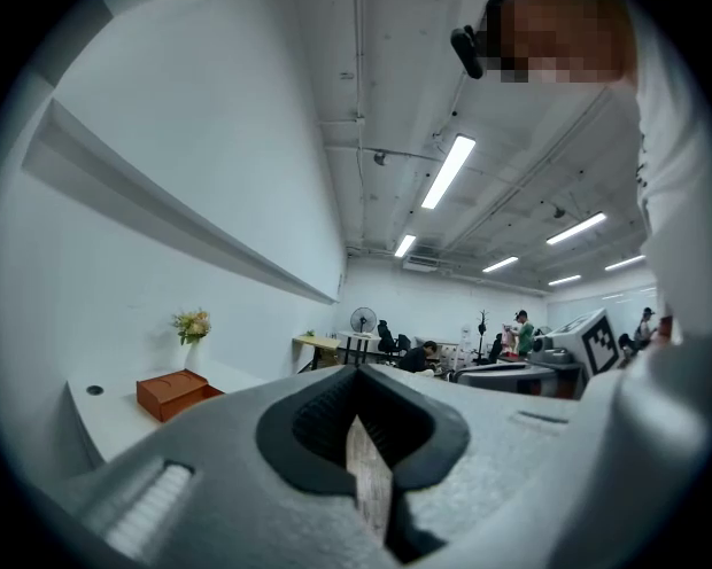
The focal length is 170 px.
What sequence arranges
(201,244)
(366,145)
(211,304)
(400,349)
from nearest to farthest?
(201,244)
(211,304)
(366,145)
(400,349)

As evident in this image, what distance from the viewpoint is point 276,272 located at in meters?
1.593

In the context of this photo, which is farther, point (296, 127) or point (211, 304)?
point (296, 127)

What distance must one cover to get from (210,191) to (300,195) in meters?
1.002

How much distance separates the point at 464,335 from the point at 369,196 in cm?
484.6

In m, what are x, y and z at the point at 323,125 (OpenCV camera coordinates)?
(-0.354, -1.717, 1.470)

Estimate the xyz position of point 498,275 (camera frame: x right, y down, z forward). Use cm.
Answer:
(467.6, -27.7, 475.9)

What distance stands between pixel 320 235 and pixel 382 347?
10.337ft

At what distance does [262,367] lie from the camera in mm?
1510

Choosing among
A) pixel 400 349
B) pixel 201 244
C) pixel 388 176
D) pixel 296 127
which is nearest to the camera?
pixel 201 244

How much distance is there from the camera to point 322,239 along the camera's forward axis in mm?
2419

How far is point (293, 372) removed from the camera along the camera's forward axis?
2376mm

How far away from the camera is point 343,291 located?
4.993 metres

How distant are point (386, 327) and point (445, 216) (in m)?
3.084

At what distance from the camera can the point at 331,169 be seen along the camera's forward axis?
2169 mm

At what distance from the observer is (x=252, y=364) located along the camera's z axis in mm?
1333

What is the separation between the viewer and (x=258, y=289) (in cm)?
134.8

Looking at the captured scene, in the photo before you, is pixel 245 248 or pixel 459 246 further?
pixel 459 246

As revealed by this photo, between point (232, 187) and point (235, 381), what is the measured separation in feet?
3.217

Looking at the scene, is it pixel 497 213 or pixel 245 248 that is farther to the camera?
pixel 497 213

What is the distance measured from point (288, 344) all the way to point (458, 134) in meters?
2.970

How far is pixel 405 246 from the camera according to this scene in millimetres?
3678

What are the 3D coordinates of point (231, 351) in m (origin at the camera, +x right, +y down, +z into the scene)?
(-0.899, 0.488, 1.059)
